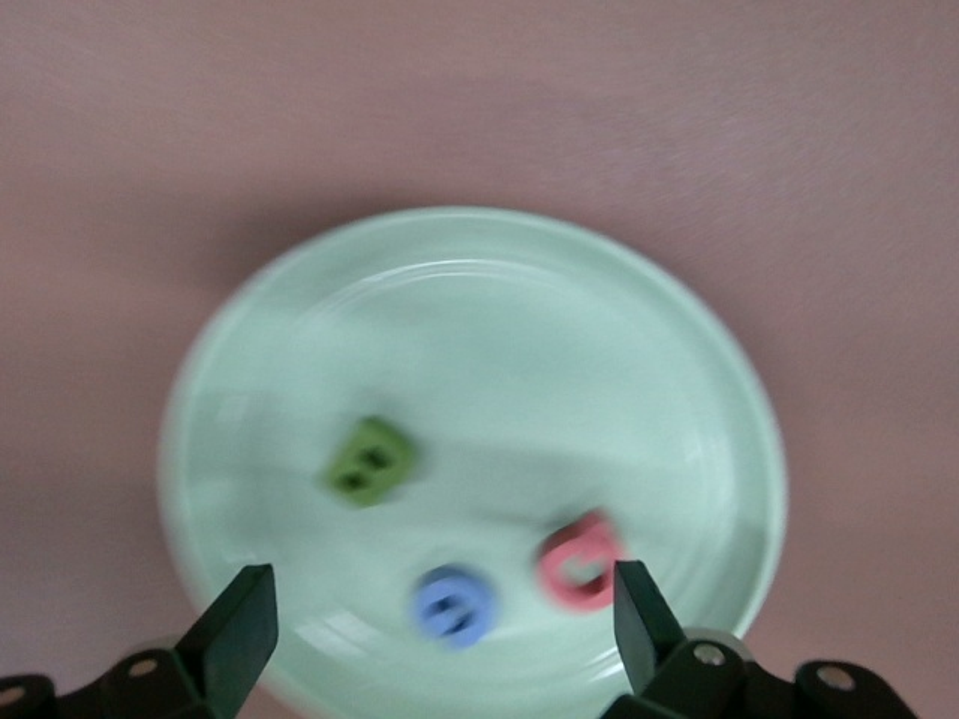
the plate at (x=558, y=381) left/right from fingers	Right 0.036 metres.
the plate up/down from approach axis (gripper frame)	Up 0.049 metres.
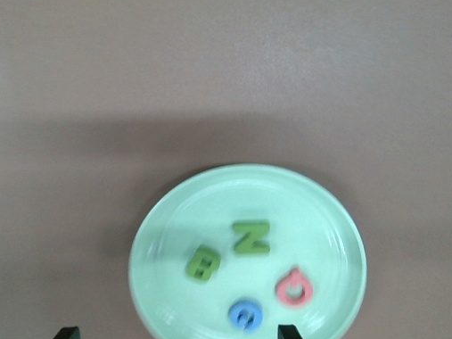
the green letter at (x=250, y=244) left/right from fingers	Right 0.054 metres.
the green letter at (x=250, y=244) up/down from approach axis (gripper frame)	Up 0.010 metres.
